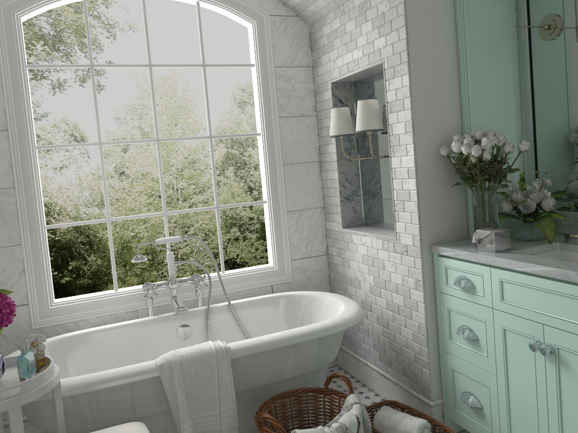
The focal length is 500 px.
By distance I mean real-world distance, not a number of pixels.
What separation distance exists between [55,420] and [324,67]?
2823 mm

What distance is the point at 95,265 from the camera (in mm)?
8135

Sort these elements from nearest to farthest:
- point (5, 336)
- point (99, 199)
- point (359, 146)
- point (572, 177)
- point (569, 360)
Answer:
point (569, 360) → point (572, 177) → point (5, 336) → point (359, 146) → point (99, 199)

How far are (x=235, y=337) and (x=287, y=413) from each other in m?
0.87

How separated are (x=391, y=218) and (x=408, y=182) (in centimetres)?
58

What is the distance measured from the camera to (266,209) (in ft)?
12.7

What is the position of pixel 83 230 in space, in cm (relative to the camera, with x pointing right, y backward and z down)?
(-331, -806, 56)

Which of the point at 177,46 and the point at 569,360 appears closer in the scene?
the point at 569,360

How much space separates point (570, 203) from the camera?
2849 mm

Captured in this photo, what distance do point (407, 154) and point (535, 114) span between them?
0.84 meters

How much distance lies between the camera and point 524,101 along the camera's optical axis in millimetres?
3069

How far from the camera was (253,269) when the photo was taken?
3.80 m

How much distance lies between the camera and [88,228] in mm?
8080

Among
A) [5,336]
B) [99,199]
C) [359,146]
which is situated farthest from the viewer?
[99,199]

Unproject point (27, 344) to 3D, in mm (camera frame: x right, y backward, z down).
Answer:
(-1104, -2110, 630)

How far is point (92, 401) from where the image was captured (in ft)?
7.89

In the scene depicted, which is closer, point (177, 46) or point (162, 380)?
point (162, 380)

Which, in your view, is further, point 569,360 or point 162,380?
point 162,380

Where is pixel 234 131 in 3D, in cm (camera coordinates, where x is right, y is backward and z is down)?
(-98, -898, -115)

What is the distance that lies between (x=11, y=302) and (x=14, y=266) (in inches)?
47.6

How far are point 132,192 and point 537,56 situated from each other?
6776 millimetres

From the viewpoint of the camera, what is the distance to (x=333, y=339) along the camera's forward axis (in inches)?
116

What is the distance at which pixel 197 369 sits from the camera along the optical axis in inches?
97.7
